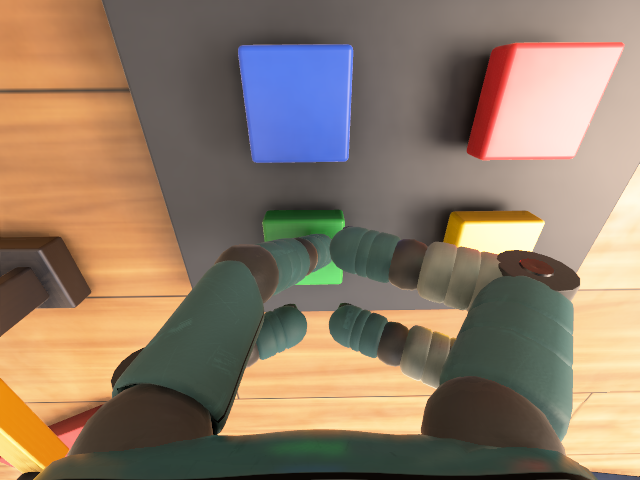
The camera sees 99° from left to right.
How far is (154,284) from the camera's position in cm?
20.5

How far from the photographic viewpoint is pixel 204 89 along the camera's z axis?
116 mm

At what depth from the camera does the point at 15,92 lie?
0.463ft

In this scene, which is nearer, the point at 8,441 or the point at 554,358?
the point at 554,358

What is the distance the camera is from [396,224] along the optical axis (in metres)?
0.149

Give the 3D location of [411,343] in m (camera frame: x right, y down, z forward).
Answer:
(0.032, 0.036, 0.095)

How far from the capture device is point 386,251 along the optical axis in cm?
8.2

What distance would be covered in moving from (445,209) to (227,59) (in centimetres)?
12.4

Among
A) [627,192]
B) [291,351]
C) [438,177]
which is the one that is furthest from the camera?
[291,351]

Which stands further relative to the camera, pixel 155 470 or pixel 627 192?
pixel 627 192

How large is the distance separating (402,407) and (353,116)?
0.989ft

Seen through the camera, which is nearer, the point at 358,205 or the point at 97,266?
the point at 358,205

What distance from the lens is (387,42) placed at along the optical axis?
0.355 feet

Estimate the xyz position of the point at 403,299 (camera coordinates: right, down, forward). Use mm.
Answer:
(54, 39, 176)

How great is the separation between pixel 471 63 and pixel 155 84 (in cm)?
13.2

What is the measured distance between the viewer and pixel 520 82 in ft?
0.322

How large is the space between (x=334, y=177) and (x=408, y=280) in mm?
73

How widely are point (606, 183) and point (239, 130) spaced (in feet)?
0.606

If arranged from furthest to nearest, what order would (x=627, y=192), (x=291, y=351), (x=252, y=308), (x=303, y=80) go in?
1. (x=291, y=351)
2. (x=627, y=192)
3. (x=303, y=80)
4. (x=252, y=308)

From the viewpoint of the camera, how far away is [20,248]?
0.555 ft

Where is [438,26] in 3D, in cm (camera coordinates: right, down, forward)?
(4.6, -8.3, 10.6)

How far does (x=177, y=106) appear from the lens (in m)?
0.119

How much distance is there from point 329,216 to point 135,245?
0.144 meters
